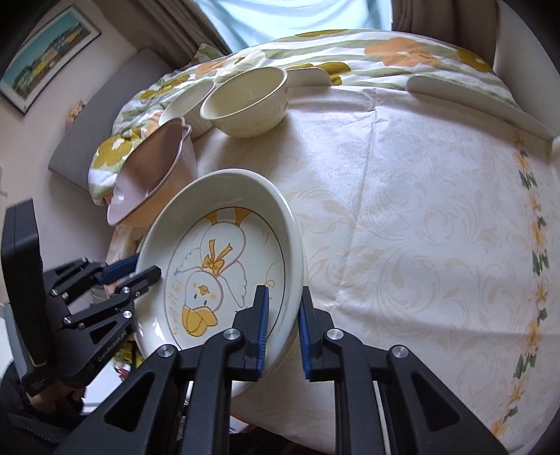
farther from lens, the spot at pixel x=424, y=278 or the spot at pixel x=218, y=130 = The spot at pixel x=218, y=130
the spot at pixel x=320, y=170 distance to camera = 20.2 cm
distance from camera to the spot at pixel x=239, y=144 = 25.8 cm
camera depth of the spot at pixel x=288, y=318 = 9.3 cm
range to the spot at pixel x=312, y=105 = 23.8 cm
range to the spot at pixel x=202, y=61 = 108.3 cm
